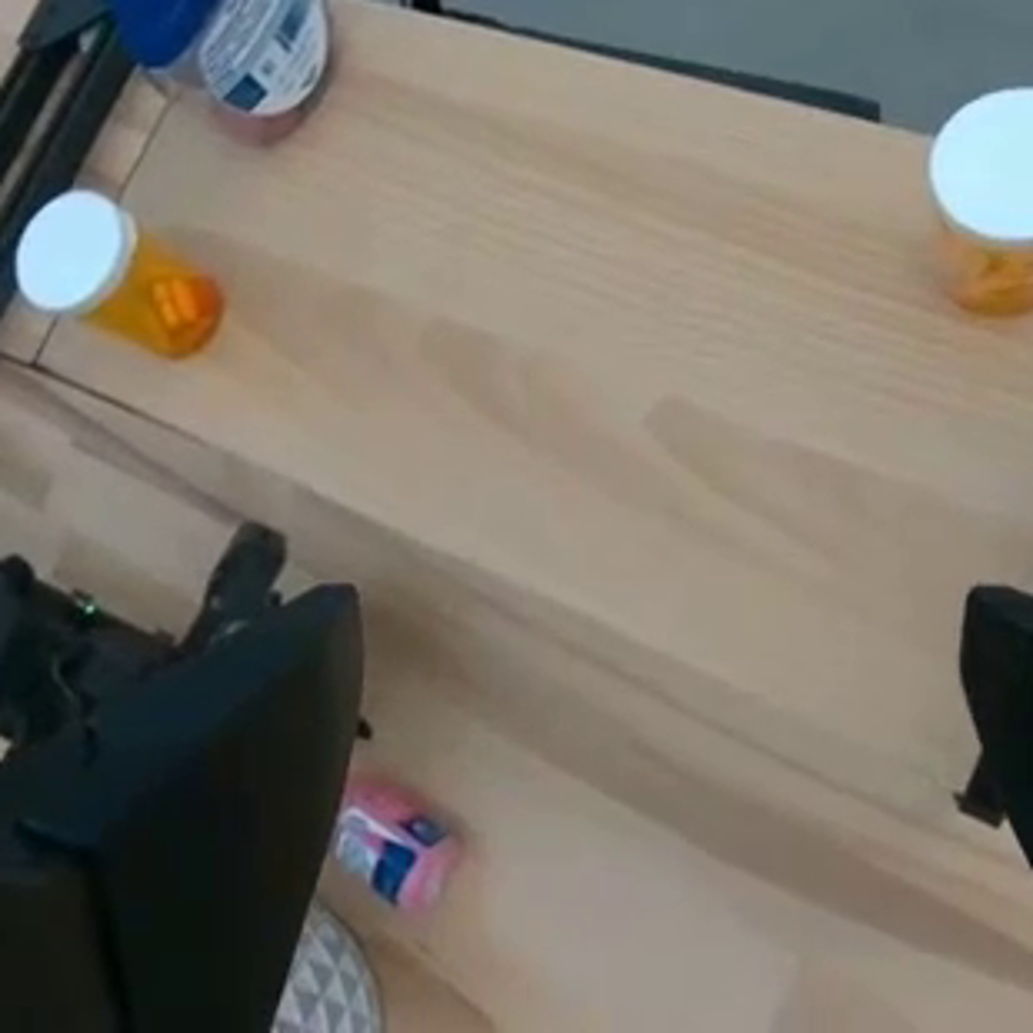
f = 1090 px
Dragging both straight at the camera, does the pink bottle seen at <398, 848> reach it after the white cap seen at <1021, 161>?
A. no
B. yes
B. yes
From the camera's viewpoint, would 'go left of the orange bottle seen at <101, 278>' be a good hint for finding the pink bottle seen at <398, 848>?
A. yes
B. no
B. no
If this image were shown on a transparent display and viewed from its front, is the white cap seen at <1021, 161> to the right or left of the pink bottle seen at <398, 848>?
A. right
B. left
A. right
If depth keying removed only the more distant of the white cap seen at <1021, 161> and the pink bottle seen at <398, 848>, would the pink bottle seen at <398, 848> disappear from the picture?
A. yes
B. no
A. yes
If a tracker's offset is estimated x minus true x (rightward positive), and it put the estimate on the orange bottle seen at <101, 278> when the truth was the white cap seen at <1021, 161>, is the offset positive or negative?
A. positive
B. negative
B. negative
